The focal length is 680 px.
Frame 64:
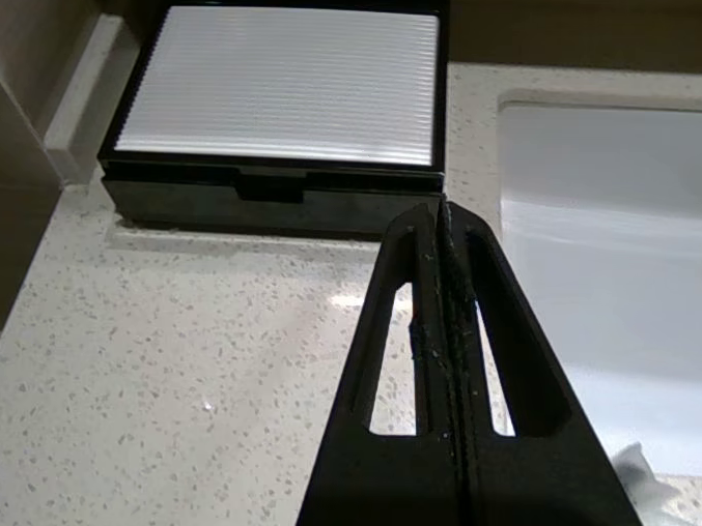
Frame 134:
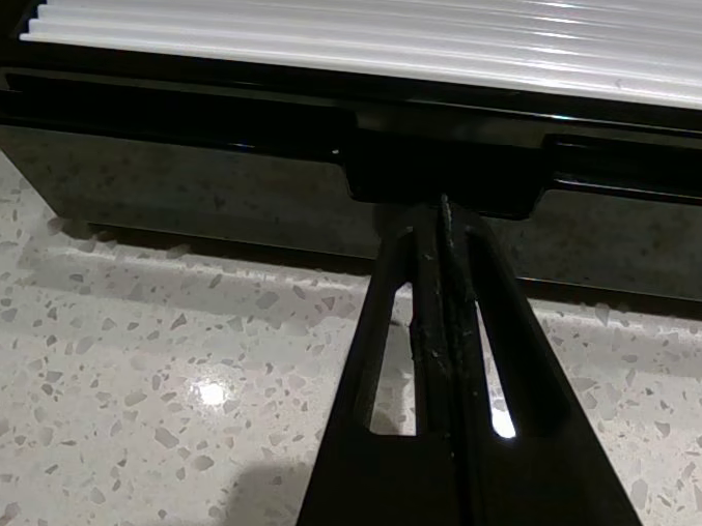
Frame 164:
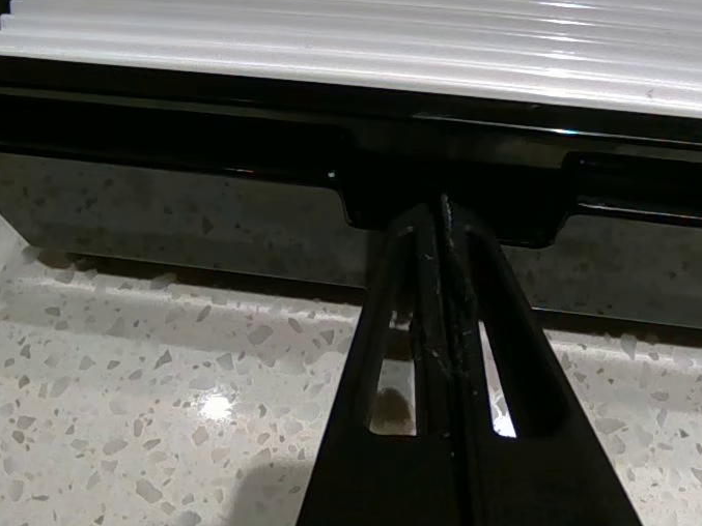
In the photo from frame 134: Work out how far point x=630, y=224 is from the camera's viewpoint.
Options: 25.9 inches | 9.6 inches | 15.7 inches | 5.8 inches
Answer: 5.8 inches
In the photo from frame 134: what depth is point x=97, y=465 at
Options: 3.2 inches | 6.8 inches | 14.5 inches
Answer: 6.8 inches
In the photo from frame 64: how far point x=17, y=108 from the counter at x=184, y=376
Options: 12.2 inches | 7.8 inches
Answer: 7.8 inches
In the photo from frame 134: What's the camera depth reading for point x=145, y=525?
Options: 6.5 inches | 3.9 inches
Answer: 6.5 inches
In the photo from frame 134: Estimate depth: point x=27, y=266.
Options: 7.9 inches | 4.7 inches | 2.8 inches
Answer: 7.9 inches
